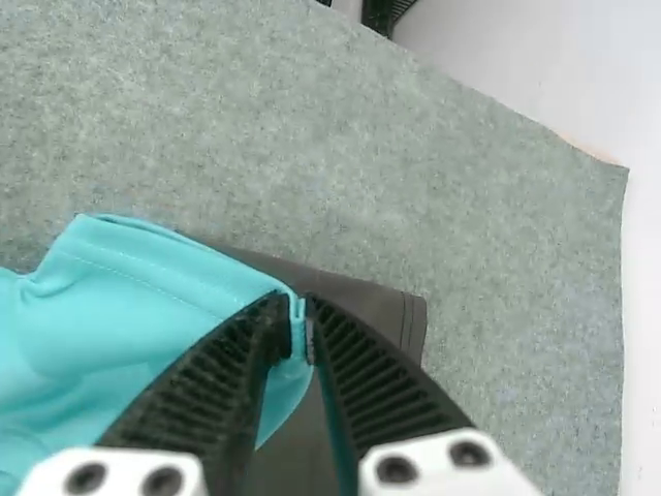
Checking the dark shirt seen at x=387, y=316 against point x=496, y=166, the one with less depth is the dark shirt seen at x=387, y=316.
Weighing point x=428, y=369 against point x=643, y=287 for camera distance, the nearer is point x=428, y=369.
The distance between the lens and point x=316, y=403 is 11.2 in.
